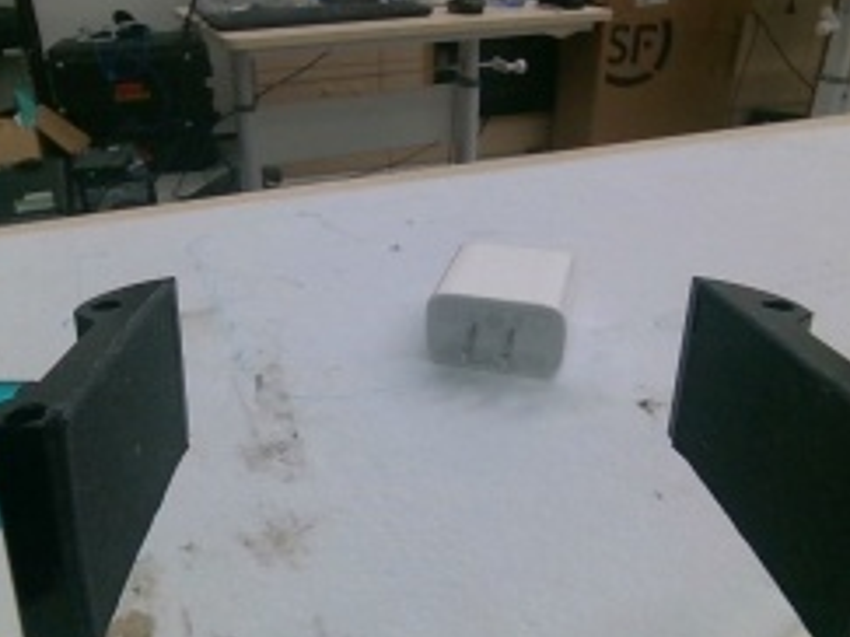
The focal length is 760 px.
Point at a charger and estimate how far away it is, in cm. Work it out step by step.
Position in the image: (494, 309)
Endpoints: (428, 302), (564, 315)
Size in pixels = √((564 - 428)² + (315 - 302)²) = 137 px
True size ≈ 4.5 cm
Distance = focal length × true size / size in pixels = 760 × 4.5 / 137 = 25.0 cm
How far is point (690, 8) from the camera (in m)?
2.492
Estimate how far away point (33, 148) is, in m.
2.196
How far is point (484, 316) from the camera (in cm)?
25.6
